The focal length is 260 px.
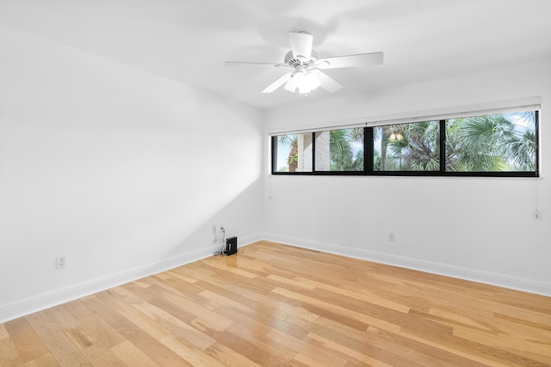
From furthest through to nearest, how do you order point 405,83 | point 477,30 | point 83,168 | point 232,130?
point 232,130 > point 405,83 > point 83,168 > point 477,30

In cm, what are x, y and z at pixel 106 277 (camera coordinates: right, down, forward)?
(-164, 91, 255)

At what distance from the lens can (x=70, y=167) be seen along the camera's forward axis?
231 centimetres

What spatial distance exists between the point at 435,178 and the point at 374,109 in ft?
3.70

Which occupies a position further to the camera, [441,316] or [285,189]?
[285,189]

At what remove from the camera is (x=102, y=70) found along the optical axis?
8.18 feet

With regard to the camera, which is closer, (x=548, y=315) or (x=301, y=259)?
(x=548, y=315)

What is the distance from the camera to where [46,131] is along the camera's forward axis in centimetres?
218

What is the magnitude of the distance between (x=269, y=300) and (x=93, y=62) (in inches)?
107

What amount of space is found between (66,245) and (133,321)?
3.17 feet

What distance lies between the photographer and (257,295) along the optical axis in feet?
7.97

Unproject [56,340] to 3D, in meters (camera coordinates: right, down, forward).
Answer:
(-1.48, 1.06, 1.77)

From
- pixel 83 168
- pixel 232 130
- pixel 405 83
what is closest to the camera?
pixel 83 168

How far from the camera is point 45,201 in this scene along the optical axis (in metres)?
2.19

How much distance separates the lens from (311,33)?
206 centimetres

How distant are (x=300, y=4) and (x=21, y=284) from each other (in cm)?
296

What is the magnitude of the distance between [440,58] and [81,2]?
115 inches

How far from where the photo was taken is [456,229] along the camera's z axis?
2.90m

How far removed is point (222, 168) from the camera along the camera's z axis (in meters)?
3.75

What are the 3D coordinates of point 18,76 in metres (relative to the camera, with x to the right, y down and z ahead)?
(-2.01, -0.83, 2.05)

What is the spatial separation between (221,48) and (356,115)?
79.1 inches

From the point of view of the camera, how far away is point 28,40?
2090 millimetres

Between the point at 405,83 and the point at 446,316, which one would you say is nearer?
the point at 446,316
